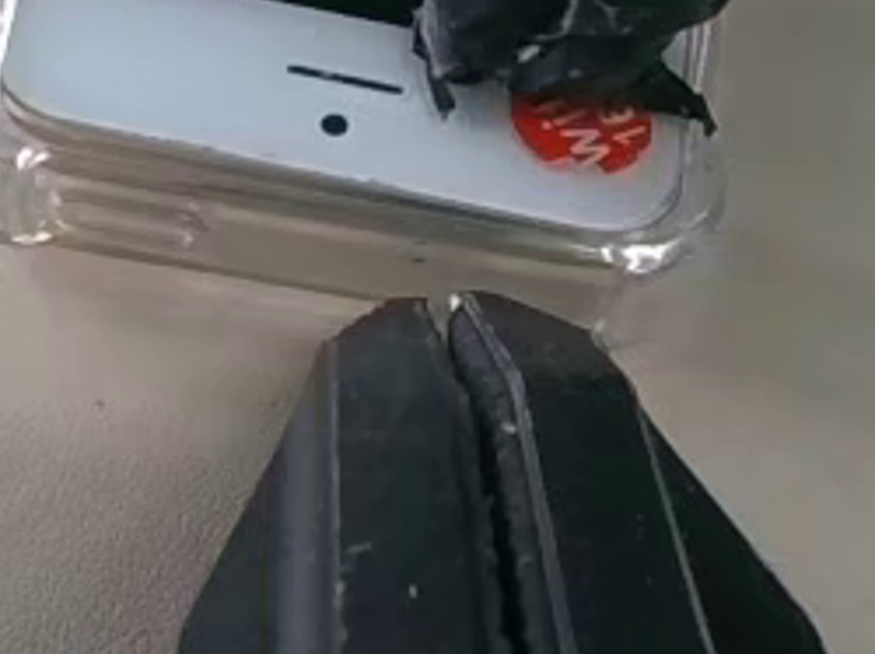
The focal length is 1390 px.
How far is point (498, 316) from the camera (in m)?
0.10
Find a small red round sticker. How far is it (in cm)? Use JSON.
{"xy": [568, 131], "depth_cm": 10.8}
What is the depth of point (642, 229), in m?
0.10
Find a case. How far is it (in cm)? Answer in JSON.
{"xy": [40, 183], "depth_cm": 10.7}
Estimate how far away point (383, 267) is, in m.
0.11
